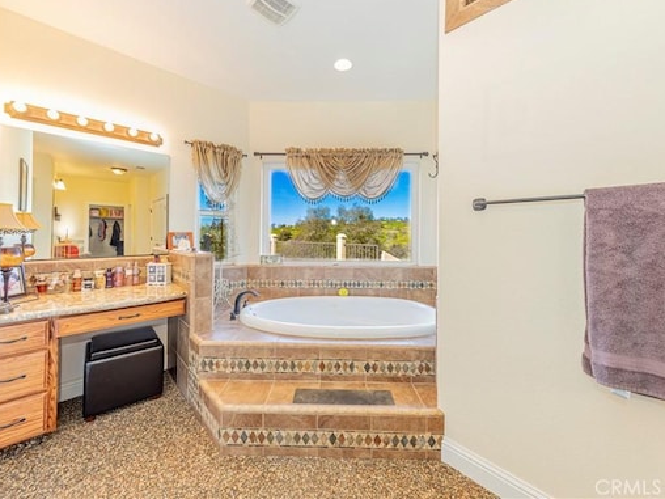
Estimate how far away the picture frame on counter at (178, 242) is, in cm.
281.1
